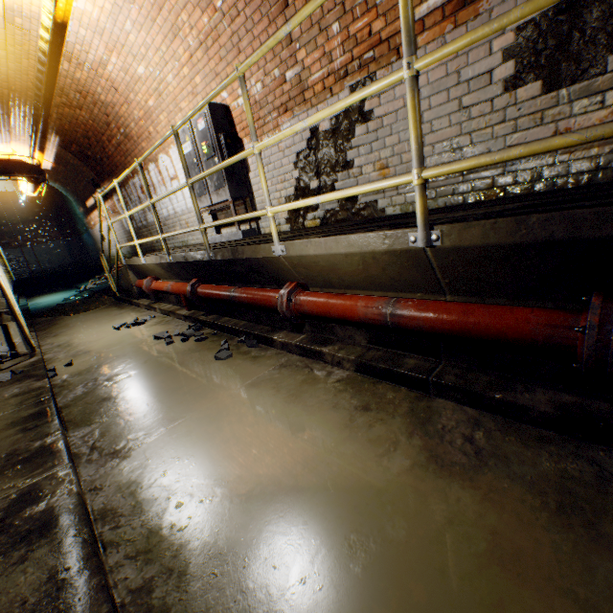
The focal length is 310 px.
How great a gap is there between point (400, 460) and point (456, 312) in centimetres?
82

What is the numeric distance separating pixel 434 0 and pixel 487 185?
1451 millimetres

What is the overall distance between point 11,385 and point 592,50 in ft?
17.3

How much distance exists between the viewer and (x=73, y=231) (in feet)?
55.5

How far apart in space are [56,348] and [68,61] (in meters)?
5.16

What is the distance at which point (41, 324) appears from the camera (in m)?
6.59

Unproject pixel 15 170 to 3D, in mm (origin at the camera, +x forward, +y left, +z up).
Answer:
(8195, 7773, 3649)

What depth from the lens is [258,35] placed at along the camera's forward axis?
354cm

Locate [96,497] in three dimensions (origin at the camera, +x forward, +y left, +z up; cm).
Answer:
(158, 108, -98)

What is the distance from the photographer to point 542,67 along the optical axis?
204 cm

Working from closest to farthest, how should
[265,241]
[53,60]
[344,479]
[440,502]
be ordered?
[440,502], [344,479], [265,241], [53,60]

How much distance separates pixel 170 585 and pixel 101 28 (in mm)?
6838

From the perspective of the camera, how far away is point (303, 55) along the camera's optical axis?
3.29m

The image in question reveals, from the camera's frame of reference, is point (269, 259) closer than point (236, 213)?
Yes

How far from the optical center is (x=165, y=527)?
1.34 metres

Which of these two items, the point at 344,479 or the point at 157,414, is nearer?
the point at 344,479

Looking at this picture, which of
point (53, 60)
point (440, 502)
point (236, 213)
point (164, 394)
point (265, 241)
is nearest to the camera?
point (440, 502)

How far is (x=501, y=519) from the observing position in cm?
111

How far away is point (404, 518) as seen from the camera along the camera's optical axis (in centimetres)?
118

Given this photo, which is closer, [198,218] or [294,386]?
[294,386]

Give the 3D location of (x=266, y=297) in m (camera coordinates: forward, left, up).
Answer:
(2.94, 0.38, 0.09)

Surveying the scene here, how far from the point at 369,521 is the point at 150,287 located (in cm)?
543

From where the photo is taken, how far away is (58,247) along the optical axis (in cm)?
1688
